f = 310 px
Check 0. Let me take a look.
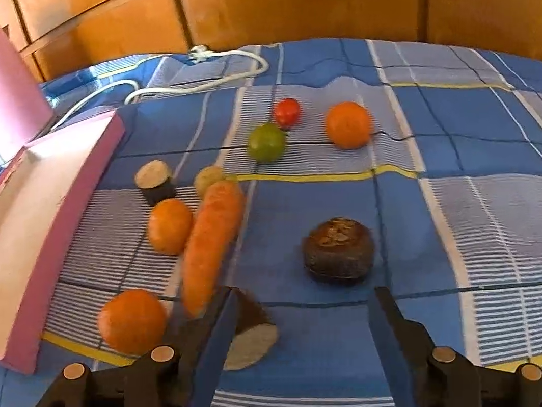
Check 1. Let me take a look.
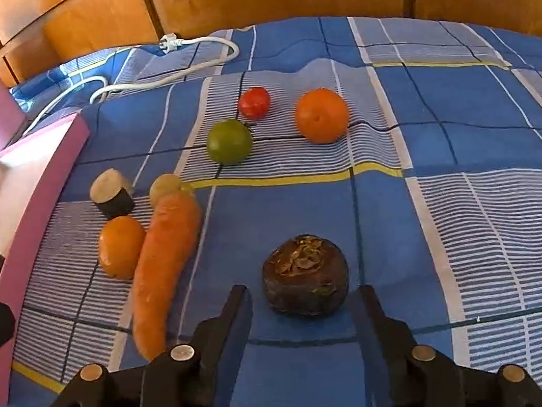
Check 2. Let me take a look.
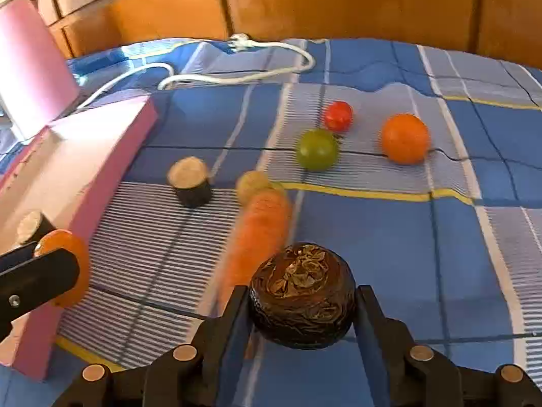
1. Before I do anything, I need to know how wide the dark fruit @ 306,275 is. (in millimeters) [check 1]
It's about 40mm across.
